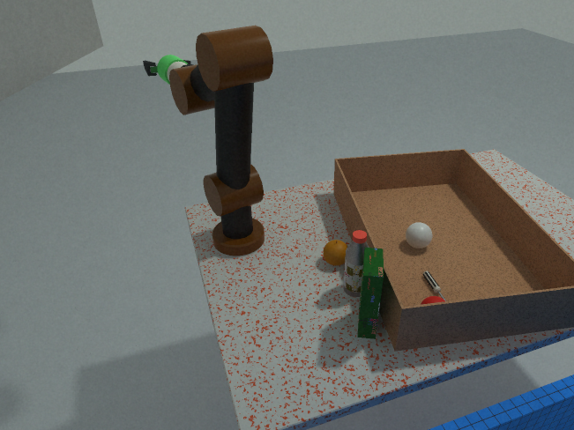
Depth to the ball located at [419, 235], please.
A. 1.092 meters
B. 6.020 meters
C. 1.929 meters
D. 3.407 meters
A
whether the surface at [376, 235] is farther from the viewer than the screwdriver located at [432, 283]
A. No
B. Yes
B
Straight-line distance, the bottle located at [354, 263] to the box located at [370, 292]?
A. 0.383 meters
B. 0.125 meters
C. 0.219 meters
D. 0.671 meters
B
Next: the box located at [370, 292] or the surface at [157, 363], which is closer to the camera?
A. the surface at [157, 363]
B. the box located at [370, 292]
B
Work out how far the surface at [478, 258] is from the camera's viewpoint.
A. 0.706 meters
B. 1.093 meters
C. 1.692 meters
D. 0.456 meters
B
